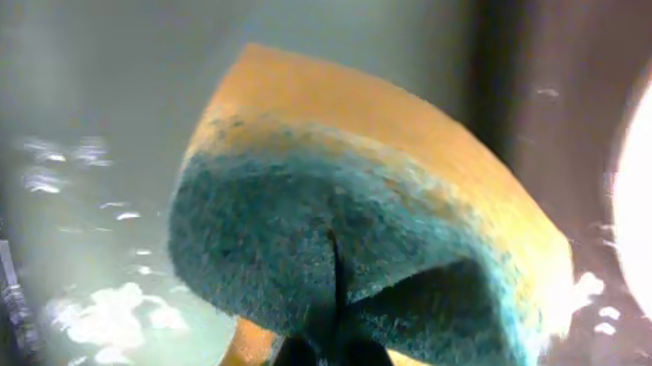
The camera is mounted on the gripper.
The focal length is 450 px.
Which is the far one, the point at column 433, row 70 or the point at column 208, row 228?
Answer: The point at column 433, row 70 is the farther one.
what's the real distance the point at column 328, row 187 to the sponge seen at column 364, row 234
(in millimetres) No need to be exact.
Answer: Roughly 12 mm in a straight line.
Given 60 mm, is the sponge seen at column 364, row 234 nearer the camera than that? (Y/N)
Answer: N
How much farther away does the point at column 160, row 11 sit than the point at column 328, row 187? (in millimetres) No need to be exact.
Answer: Close to 66 mm.
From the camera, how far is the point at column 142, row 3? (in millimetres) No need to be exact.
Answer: 152 mm.
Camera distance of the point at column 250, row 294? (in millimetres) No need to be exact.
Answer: Looks like 95 mm.
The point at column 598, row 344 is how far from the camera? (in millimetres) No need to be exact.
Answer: The camera is 205 mm from the point at column 598, row 344.
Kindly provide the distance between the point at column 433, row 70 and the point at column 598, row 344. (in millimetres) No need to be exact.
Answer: Straight line: 152 mm.
